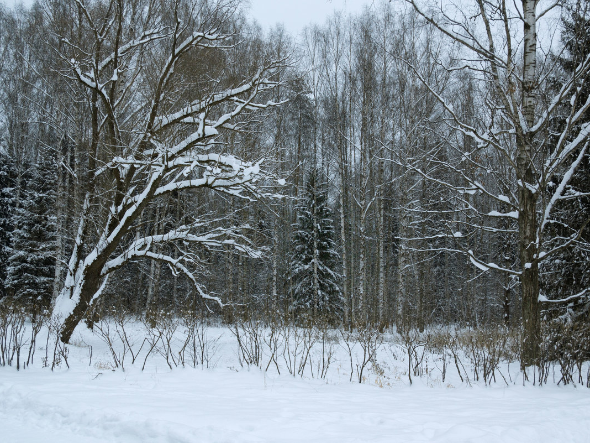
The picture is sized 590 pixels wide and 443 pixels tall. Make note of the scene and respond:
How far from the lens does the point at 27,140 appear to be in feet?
66.4

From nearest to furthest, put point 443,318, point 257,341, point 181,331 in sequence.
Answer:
point 257,341
point 181,331
point 443,318

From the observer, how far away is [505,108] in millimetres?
5764

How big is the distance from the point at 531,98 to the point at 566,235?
415cm

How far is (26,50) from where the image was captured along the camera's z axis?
757 inches

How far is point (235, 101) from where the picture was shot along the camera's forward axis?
28.2 feet

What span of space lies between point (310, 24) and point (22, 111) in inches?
608

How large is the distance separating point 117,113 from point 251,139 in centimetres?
362

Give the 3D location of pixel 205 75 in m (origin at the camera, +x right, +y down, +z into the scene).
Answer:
(-2.27, -3.69, 9.47)

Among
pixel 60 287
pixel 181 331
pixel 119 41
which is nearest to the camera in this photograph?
pixel 119 41

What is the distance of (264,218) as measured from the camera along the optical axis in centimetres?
2127

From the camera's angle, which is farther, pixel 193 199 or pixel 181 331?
pixel 193 199

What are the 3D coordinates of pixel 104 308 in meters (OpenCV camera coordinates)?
(-7.74, 3.52, 15.20)

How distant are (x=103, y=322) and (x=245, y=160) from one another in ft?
26.5

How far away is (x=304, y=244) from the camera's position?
1761 cm

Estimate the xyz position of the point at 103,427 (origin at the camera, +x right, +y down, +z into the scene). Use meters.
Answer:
(-1.71, 1.84, 3.35)

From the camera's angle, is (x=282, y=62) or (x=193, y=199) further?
(x=193, y=199)

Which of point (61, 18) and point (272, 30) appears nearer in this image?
point (61, 18)

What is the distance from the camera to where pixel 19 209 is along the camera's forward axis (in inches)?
607

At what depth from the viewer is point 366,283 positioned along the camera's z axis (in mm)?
14849

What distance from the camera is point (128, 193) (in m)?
7.90

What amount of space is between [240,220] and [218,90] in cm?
814

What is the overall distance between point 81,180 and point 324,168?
1152 centimetres
